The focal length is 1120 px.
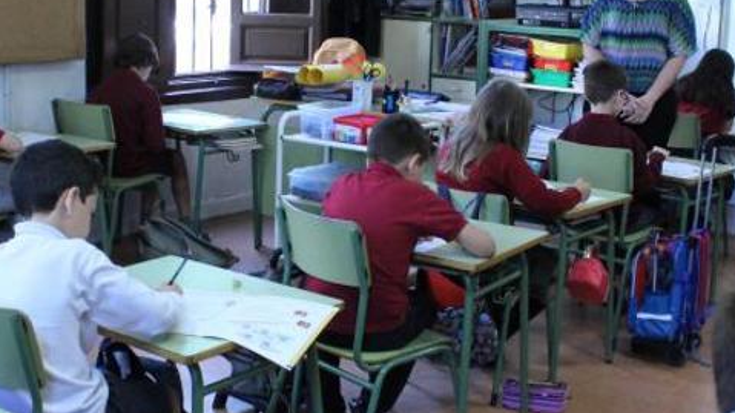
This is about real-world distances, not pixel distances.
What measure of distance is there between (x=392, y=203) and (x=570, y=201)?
95cm

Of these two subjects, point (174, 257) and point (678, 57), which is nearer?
point (174, 257)

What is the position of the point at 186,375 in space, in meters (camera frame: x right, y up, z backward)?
(-0.62, -0.58, -3.85)

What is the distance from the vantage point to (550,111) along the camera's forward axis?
7217mm

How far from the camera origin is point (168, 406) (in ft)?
8.39

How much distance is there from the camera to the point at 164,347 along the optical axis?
2335mm

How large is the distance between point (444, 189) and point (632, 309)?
1.04 m

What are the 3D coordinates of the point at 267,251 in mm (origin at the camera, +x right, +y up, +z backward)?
(-516, -230, -5793)

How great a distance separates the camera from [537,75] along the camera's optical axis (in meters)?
6.82

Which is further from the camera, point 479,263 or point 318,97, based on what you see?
point 318,97

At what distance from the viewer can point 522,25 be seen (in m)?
6.85

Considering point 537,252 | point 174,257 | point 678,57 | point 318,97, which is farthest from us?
point 318,97

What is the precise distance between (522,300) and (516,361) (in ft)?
2.56

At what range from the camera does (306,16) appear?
661 centimetres

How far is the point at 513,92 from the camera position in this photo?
12.6ft

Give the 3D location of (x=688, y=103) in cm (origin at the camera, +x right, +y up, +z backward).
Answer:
(164, 53, -584)

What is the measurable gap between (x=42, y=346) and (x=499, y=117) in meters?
2.02

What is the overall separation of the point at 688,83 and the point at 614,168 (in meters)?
1.68

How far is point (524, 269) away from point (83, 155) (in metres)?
1.57

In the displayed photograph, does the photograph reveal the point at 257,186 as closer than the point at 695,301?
No

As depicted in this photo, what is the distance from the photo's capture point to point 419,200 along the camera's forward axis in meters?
3.11

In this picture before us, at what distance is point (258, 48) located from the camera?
6.63 meters

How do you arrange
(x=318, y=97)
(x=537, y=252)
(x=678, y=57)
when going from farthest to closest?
(x=318, y=97) → (x=678, y=57) → (x=537, y=252)
